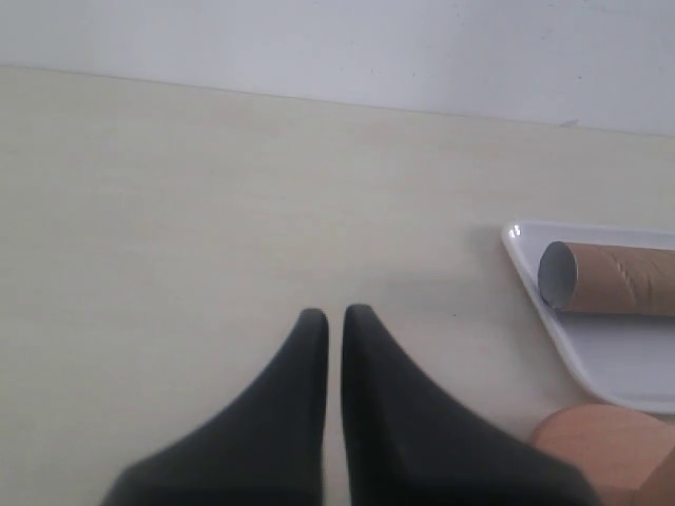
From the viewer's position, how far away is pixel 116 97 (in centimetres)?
60.0

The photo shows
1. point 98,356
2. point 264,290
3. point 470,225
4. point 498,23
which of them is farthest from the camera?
point 498,23

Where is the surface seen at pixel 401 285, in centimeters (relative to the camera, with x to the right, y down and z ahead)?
(5.0, 4.2, 39.2)

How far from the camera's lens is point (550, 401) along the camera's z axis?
32.1 centimetres

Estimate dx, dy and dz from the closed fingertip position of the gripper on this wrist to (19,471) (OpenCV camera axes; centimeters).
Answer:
(-15.3, 8.4, 13.1)

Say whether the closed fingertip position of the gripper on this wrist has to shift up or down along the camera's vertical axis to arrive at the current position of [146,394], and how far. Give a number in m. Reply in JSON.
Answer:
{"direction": "down", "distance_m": 0.060}

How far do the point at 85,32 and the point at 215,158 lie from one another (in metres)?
0.257

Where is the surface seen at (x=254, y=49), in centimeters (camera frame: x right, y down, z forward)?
(-9.7, -21.6, 62.5)

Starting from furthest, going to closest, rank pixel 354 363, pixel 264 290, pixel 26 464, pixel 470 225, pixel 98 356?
pixel 470 225 > pixel 264 290 > pixel 98 356 > pixel 26 464 > pixel 354 363

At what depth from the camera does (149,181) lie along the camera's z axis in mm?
465

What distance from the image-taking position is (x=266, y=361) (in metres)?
0.320

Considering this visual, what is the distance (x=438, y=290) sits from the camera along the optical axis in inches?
15.45

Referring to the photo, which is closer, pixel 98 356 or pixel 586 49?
pixel 98 356

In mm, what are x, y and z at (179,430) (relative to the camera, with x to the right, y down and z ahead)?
(-83, 107, 277)

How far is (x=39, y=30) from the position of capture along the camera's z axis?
612mm

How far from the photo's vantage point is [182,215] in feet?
1.411

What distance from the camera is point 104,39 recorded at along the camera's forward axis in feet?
2.029

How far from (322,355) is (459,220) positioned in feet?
1.306

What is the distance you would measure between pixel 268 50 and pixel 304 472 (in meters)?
0.624

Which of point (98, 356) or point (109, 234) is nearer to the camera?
point (98, 356)

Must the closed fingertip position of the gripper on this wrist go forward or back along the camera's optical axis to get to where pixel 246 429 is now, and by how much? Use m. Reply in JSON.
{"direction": "back", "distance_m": 0.053}

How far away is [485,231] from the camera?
0.465 meters

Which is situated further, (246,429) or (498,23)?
(498,23)

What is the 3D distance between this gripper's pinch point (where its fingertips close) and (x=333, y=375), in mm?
210

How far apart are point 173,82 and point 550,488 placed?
26.50 inches

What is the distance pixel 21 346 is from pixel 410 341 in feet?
0.781

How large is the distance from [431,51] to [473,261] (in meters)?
0.314
